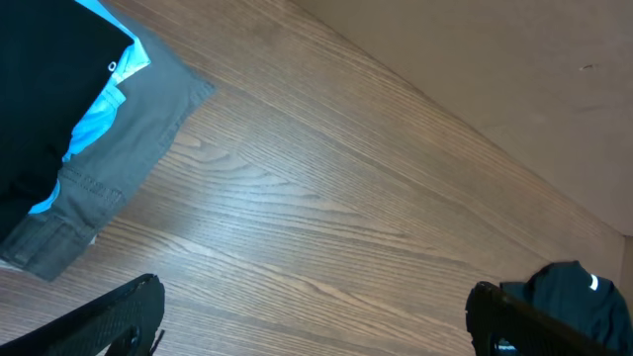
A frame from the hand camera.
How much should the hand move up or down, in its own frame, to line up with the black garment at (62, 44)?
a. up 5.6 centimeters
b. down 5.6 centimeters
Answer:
a. up 5.6 centimeters
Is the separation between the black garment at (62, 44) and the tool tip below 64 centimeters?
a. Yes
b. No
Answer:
a. Yes
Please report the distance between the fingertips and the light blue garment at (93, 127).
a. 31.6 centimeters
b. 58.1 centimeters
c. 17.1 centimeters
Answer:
a. 31.6 centimeters
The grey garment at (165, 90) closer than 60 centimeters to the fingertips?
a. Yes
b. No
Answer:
a. Yes
